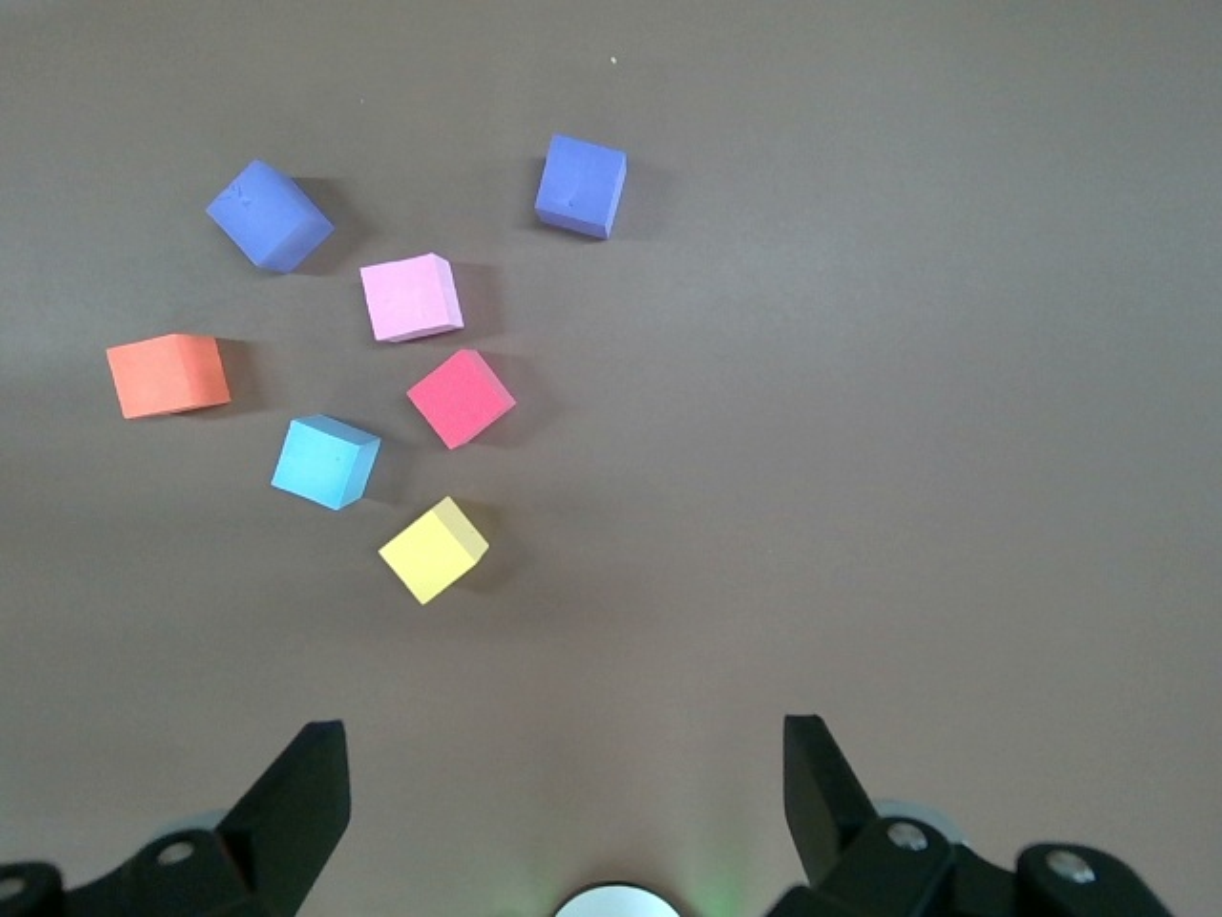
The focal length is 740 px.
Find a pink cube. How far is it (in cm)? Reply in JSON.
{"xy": [409, 295], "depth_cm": 59.9}
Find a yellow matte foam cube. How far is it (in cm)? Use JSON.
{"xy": [440, 545], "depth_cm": 62.3}
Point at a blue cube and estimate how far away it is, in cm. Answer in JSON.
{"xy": [260, 211], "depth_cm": 59.2}
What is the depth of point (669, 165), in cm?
63.8
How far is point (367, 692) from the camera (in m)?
0.707
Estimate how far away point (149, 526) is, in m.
0.689
